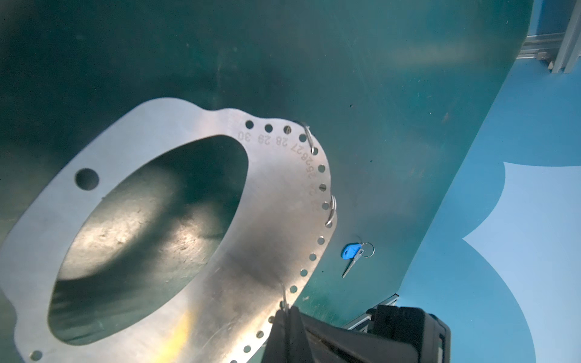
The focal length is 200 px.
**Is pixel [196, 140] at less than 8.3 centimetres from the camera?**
no

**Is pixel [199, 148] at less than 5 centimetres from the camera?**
no

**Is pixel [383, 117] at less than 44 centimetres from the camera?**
yes

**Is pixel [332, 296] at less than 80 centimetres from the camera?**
yes

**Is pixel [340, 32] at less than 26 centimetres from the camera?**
yes

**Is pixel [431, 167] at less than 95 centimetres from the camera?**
yes

